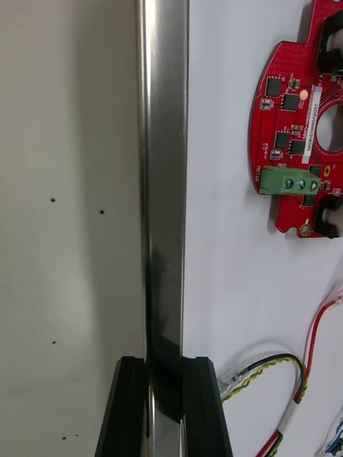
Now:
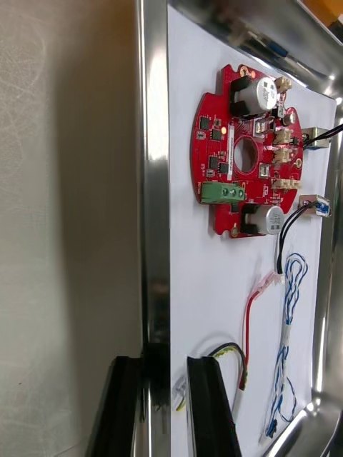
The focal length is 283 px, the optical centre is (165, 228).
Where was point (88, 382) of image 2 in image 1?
out of view
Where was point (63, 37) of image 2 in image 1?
out of view
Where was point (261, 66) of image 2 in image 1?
out of view
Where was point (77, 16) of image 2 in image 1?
out of view
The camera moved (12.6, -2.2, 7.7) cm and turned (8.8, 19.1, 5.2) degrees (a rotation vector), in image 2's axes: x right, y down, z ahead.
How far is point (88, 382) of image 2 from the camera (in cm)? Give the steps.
Same point in image 1: out of view, so can't triangulate
Estimated depth ≈ 14.0 cm
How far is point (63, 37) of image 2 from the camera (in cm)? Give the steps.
Same point in image 1: out of view, so can't triangulate
Estimated depth ≈ 11.3 cm
